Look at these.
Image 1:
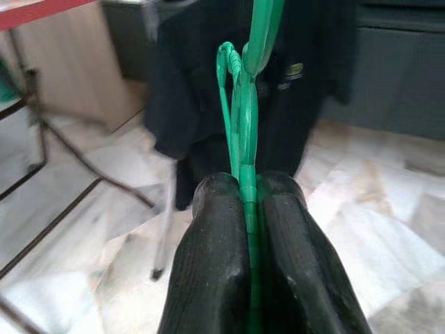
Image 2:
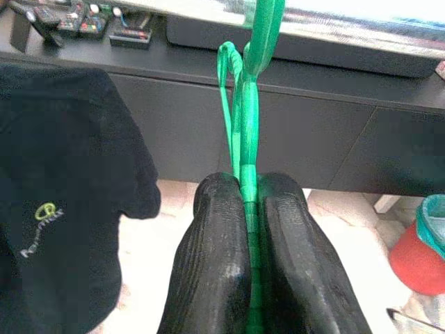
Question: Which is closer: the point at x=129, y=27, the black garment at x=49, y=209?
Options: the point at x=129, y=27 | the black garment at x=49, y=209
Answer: the black garment at x=49, y=209

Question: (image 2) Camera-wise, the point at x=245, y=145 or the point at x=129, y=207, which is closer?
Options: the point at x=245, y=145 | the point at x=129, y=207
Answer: the point at x=245, y=145

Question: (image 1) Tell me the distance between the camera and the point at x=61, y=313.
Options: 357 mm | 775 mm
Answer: 775 mm

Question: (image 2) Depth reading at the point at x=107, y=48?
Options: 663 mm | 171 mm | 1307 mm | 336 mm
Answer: 663 mm

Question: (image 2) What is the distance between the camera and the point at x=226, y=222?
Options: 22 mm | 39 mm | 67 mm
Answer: 67 mm

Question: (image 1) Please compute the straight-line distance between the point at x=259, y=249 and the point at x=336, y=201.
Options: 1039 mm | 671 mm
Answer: 1039 mm

